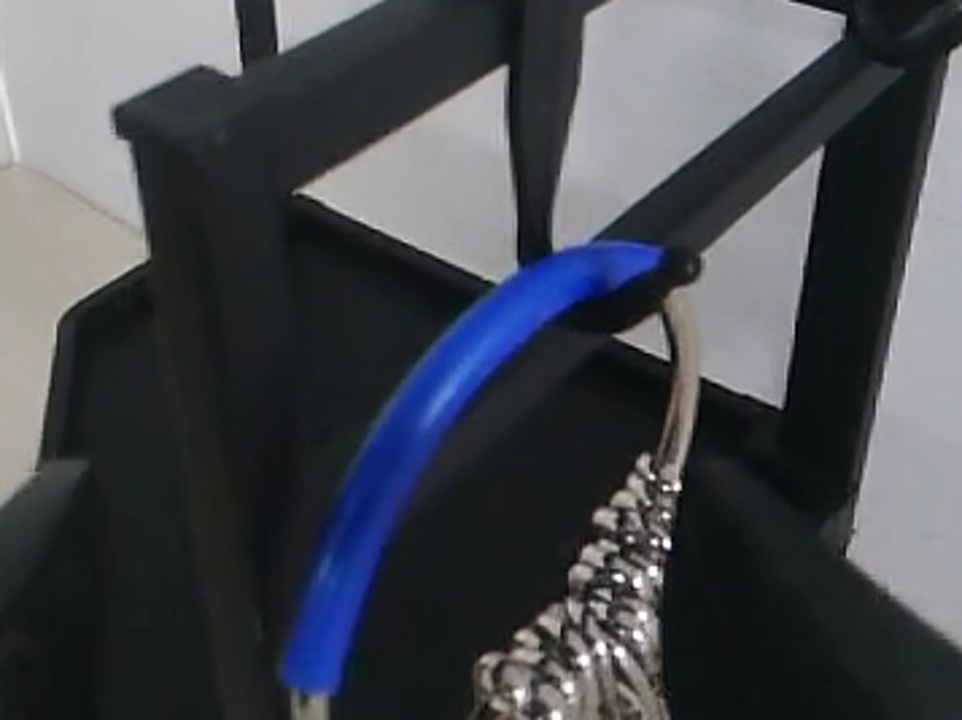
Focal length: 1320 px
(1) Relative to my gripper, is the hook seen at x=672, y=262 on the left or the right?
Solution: right
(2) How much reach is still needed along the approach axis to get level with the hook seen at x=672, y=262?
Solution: 63 mm
